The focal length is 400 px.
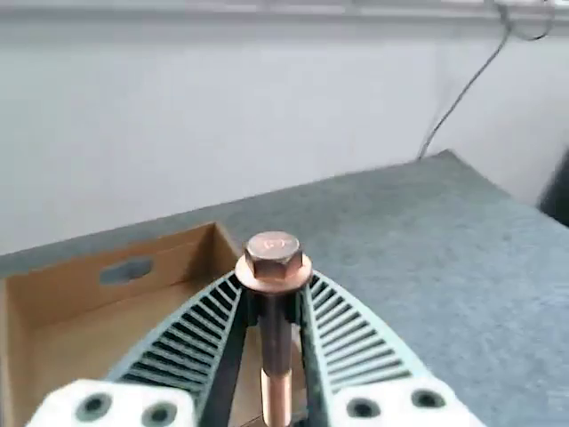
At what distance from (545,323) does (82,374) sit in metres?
0.45

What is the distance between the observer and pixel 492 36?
638 millimetres

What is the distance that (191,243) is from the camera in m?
0.39

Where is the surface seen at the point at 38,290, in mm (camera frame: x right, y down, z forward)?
(-205, 65, 336)

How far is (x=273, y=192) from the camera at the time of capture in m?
0.58

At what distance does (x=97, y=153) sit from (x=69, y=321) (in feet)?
0.55

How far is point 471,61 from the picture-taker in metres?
0.65

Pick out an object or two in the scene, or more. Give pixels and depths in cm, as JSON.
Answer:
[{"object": "copper bolt", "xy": [271, 299], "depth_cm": 11.3}]

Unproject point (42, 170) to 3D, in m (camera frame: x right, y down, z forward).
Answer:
(-0.241, -0.042, 0.400)

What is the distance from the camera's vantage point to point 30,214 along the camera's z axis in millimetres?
419

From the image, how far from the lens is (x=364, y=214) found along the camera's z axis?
56.2 cm

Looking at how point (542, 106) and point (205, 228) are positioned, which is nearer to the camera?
point (205, 228)

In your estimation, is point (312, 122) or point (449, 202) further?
point (449, 202)

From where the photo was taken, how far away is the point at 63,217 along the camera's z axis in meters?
0.44

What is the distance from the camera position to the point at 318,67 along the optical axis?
50.2 cm

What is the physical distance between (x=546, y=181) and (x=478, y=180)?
0.54m

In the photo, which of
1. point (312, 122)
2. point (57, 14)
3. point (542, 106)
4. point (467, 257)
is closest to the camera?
point (57, 14)

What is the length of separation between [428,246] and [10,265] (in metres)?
0.48
